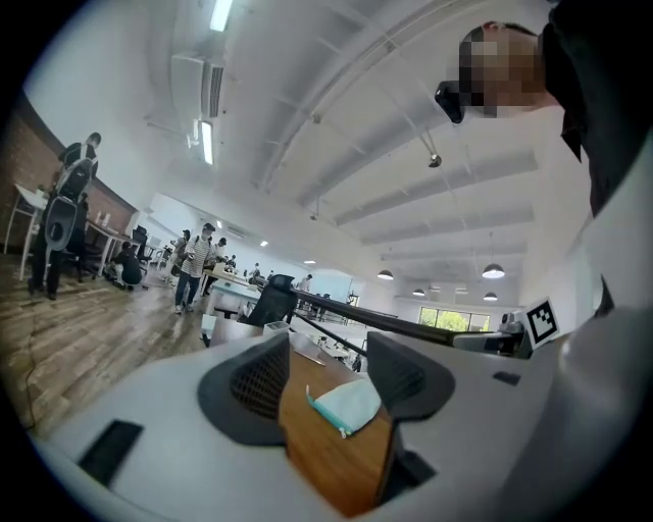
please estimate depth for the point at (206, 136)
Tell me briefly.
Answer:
The camera is separated from the point at (206, 136) by 67.2 in.
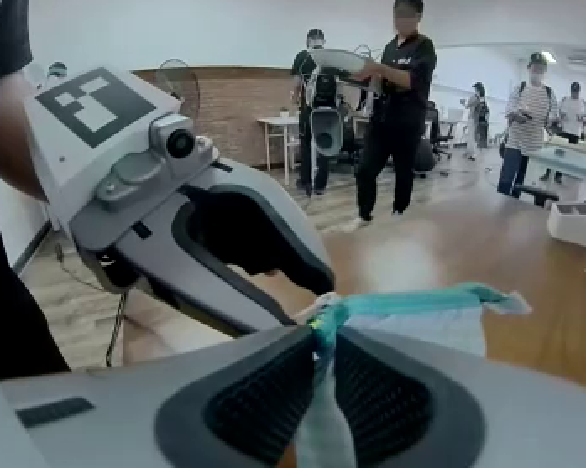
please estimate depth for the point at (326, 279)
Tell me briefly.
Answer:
The camera is separated from the point at (326, 279) by 5.8 in.
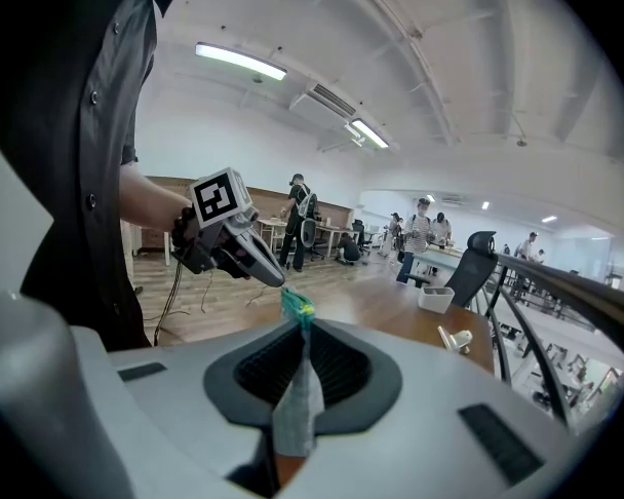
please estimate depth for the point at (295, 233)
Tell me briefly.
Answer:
The camera is separated from the point at (295, 233) by 100.1 in.
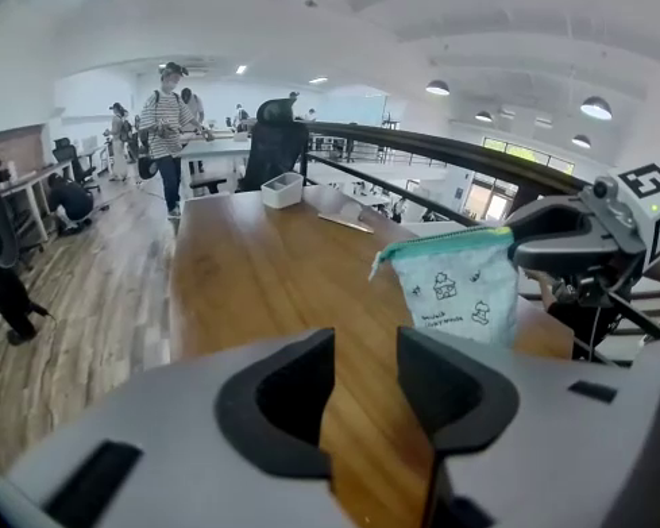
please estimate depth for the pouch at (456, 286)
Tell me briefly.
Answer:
The camera is separated from the pouch at (456, 286) by 6.2 in.
